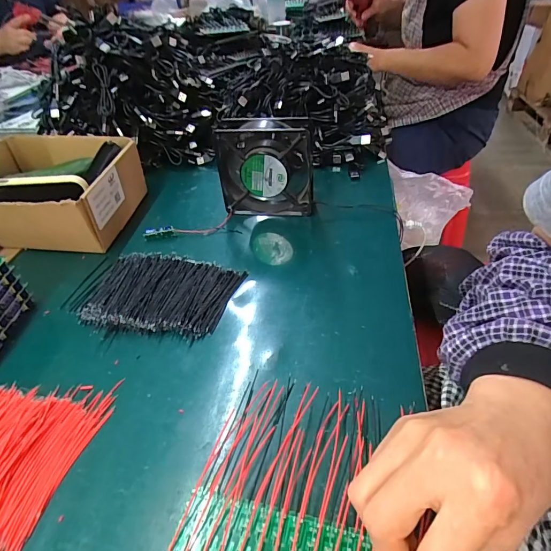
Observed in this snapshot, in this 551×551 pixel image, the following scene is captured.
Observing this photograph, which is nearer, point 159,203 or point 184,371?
point 184,371

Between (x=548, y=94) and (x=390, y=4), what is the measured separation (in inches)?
56.22

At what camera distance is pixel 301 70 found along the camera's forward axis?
61.3 centimetres

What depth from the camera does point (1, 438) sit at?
0.965ft

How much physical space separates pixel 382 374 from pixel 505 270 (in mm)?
136

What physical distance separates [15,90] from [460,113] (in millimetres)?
1261

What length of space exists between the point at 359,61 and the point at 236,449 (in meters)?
0.641

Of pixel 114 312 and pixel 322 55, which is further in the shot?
pixel 322 55

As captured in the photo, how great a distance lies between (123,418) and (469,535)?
0.858 feet

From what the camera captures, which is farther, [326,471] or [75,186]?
[75,186]

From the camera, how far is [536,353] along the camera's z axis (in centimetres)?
26.0

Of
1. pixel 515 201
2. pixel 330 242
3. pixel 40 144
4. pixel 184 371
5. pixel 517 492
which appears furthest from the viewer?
pixel 515 201

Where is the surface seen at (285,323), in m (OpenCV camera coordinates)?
(0.010, 0.048, 0.388)

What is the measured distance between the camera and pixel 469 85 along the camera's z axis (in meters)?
0.947

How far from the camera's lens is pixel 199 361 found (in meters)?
0.361

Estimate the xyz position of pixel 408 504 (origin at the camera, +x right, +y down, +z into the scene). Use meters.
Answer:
(0.066, 0.113, 0.191)

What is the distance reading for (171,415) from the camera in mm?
322

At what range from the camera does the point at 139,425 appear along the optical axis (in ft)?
1.043

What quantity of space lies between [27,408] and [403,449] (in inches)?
11.45

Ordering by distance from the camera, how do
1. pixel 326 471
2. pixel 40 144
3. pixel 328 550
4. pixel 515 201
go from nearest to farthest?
pixel 328 550 → pixel 326 471 → pixel 40 144 → pixel 515 201

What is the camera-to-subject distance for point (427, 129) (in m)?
1.001

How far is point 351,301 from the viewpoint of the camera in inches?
15.68

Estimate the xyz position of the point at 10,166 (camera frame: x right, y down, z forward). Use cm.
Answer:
(-40.2, -16.5, 58.7)
